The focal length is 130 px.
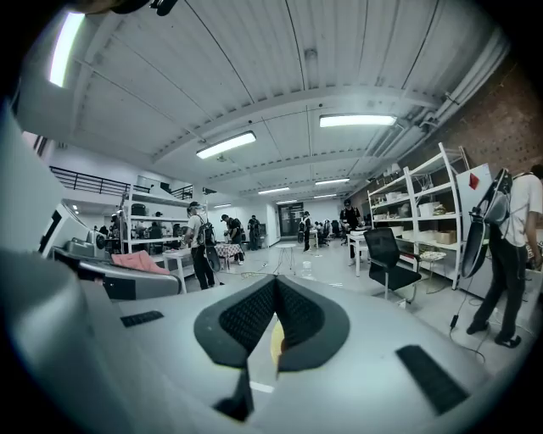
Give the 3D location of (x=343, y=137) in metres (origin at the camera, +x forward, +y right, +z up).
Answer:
(2.391, 1.480, 1.655)

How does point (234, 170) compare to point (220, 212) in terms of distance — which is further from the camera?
point (220, 212)

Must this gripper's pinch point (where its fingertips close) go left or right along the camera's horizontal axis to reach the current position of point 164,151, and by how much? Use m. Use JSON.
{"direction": "left", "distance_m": 2.405}

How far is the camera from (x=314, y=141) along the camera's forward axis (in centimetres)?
258.7

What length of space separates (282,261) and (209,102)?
410.8 cm

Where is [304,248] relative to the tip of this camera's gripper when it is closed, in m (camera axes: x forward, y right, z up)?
(5.177, 1.216, -1.485)

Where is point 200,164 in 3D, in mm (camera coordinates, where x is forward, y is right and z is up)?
(3121, -2077, 1328)

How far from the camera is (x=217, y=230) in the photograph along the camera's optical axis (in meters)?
5.48

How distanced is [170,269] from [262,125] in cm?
380.6

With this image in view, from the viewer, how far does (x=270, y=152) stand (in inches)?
115.94

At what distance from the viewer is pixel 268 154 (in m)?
3.07

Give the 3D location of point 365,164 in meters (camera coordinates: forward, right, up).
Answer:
(3.465, 2.856, 1.564)

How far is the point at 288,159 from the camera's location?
336.5 cm

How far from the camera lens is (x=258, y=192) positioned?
500.4 cm

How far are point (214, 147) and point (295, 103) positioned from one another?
1.47 m

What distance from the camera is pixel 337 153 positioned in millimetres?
3006

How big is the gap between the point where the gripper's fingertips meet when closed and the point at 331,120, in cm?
210.0

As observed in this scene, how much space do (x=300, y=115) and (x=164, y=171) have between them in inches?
145.50

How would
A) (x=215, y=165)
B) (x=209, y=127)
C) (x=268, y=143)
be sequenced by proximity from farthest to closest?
1. (x=215, y=165)
2. (x=268, y=143)
3. (x=209, y=127)

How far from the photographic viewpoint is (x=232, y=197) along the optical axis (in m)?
5.34

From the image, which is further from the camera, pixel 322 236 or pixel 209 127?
pixel 322 236

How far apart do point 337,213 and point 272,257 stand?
3.29 m

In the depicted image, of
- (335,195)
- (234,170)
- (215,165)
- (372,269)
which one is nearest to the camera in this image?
(372,269)

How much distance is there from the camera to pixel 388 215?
8.990ft

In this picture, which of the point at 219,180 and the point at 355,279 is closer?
the point at 355,279

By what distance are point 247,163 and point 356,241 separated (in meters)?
3.26

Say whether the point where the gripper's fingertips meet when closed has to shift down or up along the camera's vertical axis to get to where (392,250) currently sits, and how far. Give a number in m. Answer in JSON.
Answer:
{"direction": "down", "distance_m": 0.443}
